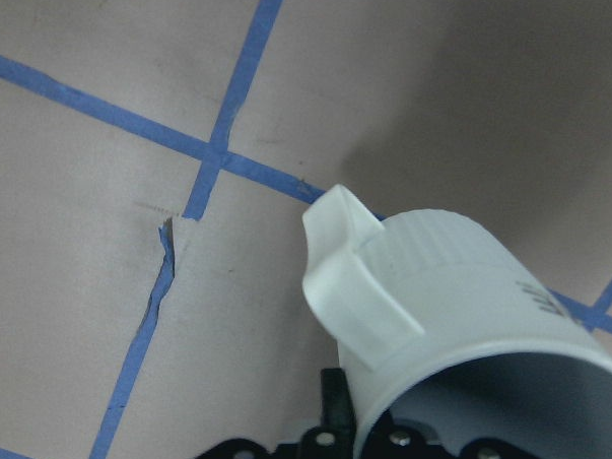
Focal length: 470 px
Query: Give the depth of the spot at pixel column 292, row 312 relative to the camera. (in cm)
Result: 27.9 cm.
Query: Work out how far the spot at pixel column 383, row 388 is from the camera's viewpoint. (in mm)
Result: 123 mm.
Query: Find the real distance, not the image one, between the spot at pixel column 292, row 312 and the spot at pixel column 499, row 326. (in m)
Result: 0.166 m.
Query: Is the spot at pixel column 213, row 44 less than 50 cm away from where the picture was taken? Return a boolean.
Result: True
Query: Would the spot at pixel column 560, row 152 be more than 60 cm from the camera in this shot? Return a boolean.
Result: False
